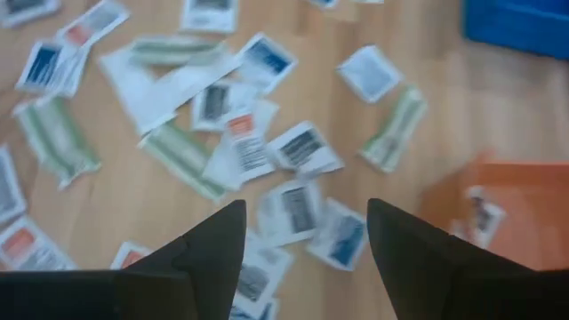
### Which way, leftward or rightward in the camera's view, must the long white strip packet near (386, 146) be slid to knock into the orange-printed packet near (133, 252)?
leftward

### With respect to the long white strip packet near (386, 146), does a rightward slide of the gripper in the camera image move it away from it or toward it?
toward it

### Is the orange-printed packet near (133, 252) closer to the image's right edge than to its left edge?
no

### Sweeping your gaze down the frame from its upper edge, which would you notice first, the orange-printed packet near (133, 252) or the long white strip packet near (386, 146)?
the long white strip packet

